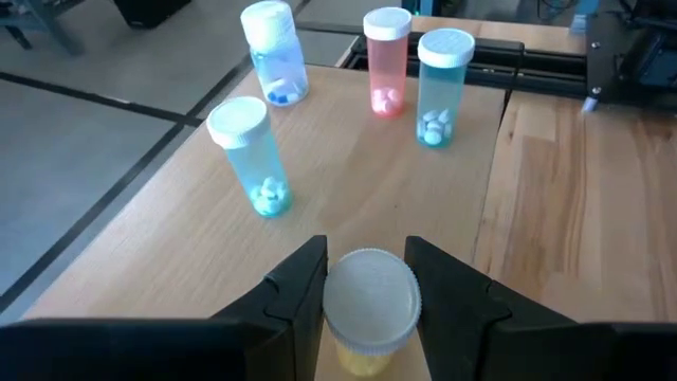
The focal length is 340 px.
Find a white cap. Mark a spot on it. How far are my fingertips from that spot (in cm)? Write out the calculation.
Where the fingertips would meet: pixel (372, 253), depth ≈ 11.0 cm
White cap: pixel (367, 302), depth ≈ 8.6 cm
Forward = object depth − fingertip depth = 8.6 − 11.0 = -2.4 cm
Right of the fingertips ≈ -0.3 cm
Down from the fingertips ≈ 0.8 cm
Straight-line distance = √(forward² + right² + down²) = √((-2.4)² + (-0.3)² + 0.8²) = 2.5 cm
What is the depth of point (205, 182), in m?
0.207
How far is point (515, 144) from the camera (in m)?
0.398
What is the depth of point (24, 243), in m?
1.420
